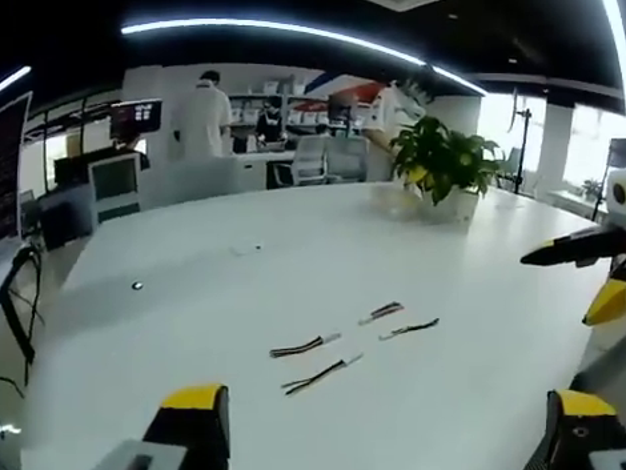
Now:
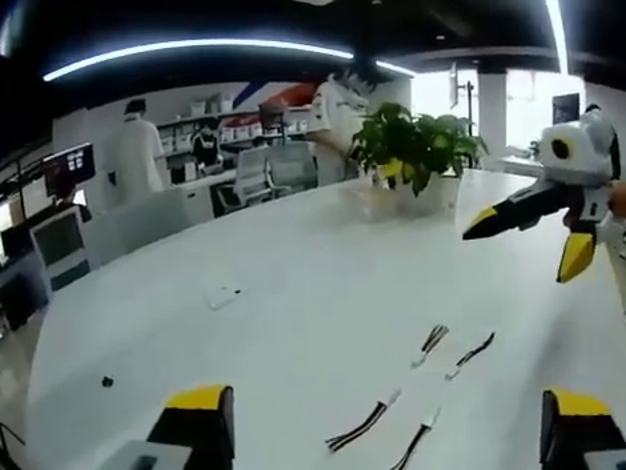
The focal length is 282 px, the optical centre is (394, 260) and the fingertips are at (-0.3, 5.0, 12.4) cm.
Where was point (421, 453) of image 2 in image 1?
[331, 378]
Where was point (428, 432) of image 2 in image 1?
[343, 366]
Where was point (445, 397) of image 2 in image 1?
[371, 350]
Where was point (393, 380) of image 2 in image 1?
[339, 327]
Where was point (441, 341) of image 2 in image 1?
[392, 313]
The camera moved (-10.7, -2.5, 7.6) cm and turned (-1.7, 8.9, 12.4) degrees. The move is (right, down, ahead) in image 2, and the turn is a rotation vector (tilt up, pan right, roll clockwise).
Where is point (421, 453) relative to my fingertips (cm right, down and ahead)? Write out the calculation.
Same point in image 1: (331, 378)
Lens distortion: too large to triangulate
Estimated depth ≈ 19.4 cm
Right of the camera ≈ 2.2 cm
Down from the camera ≈ 16.1 cm
Offset = (right, down, depth) − fingertips = (2.2, 16.1, 19.4) − (-0.3, 5.0, 12.4) = (2.5, 11.1, 7.0) cm
Between the fingers? no
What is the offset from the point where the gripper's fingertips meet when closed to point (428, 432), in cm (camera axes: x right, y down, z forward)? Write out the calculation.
Same point in image 1: (343, 366)
Lens distortion: too large to triangulate
Estimated depth ≈ 21.4 cm
Right of the camera ≈ 2.9 cm
Down from the camera ≈ 15.2 cm
Offset = (right, down, depth) − fingertips = (2.9, 15.2, 21.4) − (-0.3, 5.0, 12.4) = (3.2, 10.2, 9.0) cm
Between the fingers? no
